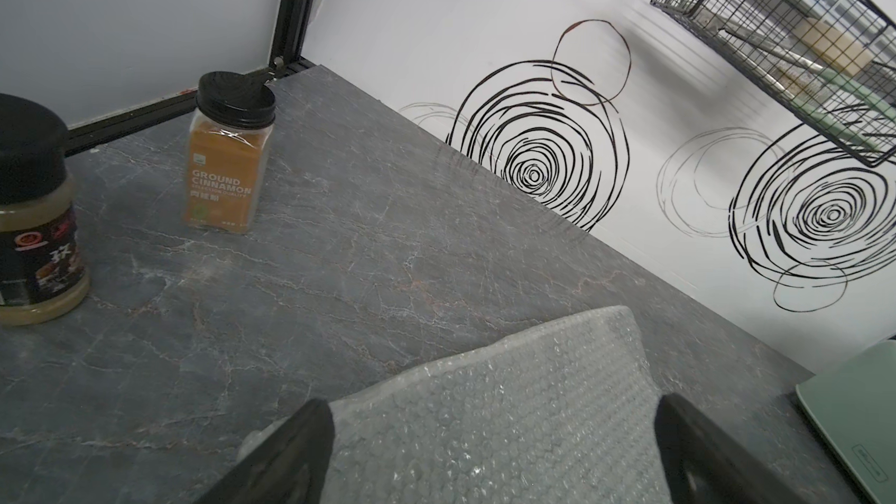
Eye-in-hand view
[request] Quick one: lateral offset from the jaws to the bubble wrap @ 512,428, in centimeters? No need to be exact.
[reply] right by 2
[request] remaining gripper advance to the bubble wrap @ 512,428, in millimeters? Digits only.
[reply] 114
